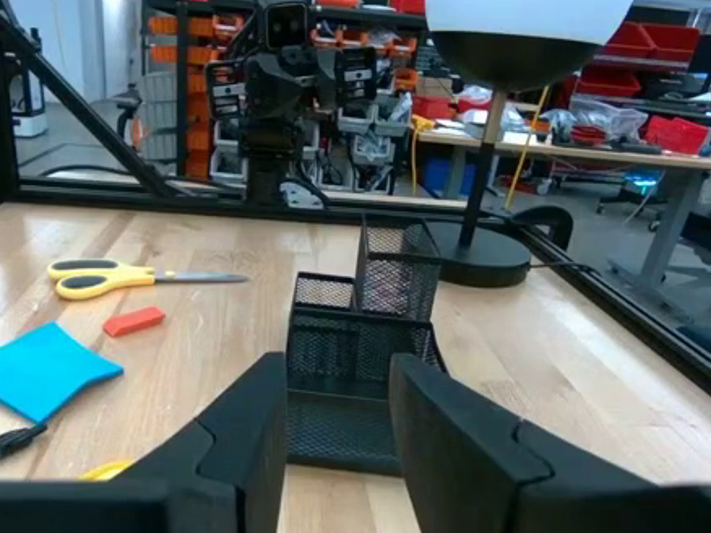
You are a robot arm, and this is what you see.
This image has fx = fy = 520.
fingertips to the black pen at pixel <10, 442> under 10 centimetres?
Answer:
no
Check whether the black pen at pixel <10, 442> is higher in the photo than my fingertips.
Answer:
no
